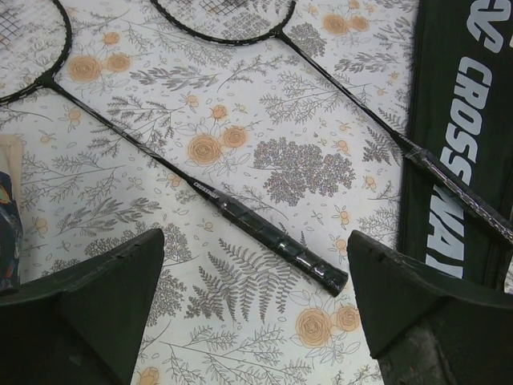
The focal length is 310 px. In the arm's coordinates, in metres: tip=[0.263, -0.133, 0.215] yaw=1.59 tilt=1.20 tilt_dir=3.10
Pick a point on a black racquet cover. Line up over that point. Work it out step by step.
Black racquet cover: pixel (460, 110)
Spot straight below the gripper: (225, 272)
Offset right in the image: about 0.333 m
Offset up in the image: about 0.236 m
Image right, in the arm's axes = (cos(yaw), sin(yaw)) = (cos(1.59), sin(1.59)) = (-0.019, 1.000)
Image up, in the arm's axes = (-sin(yaw), cos(yaw)) = (-1.000, -0.019)
Move = offset right * image right + offset up * image up = 0.333 * (-0.019, 1.000) + 0.236 * (-1.000, -0.019) = (-0.242, 0.329) m
Goal = tip + move = (0.263, -0.133) + (-0.242, 0.329) = (0.021, 0.196) m
Length of the move = sqrt((-0.242)^2 + 0.329^2) = 0.408 m
Lined up to begin with (within 0.02 m)? 0.408 >= 0.02, so no
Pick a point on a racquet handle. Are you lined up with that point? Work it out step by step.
Racquet handle: pixel (241, 216)
Spot straight below the gripper: (225, 272)
Offset right in the image: about 0.013 m
Offset up in the image: about 0.058 m
Image right, in the arm's axes = (cos(yaw), sin(yaw)) = (cos(1.59), sin(1.59)) = (-0.019, 1.000)
Image up, in the arm's axes = (-sin(yaw), cos(yaw)) = (-1.000, -0.019)
Move = offset right * image right + offset up * image up = 0.013 * (-0.019, 1.000) + 0.058 * (-1.000, -0.019) = (-0.058, 0.012) m
Goal = tip + move = (0.263, -0.133) + (-0.058, 0.012) = (0.205, -0.121) m
Length of the move = sqrt((-0.058)^2 + 0.012^2) = 0.059 m
Lined up (within 0.02 m)? 0.059 >= 0.02, so no
